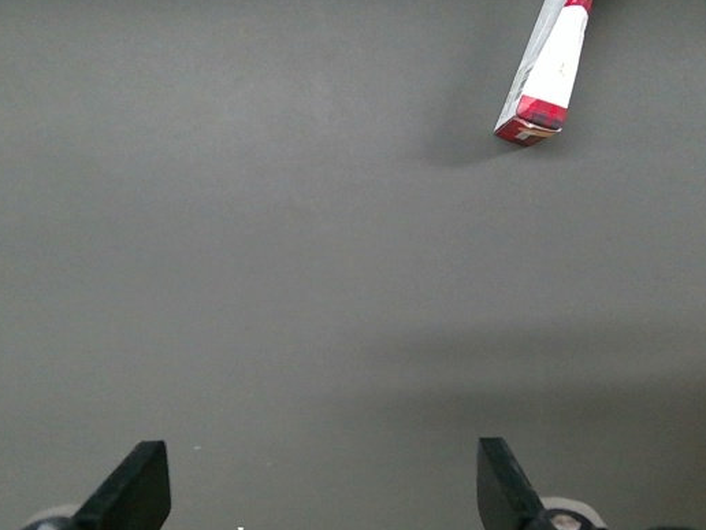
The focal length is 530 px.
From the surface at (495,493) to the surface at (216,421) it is 51.2 centimeters.
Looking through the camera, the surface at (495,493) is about 12.4 centimeters away.
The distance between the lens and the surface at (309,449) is 58.4 centimeters.
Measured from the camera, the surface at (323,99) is 53.5 centimeters away.
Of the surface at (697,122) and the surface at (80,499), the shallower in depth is the surface at (697,122).
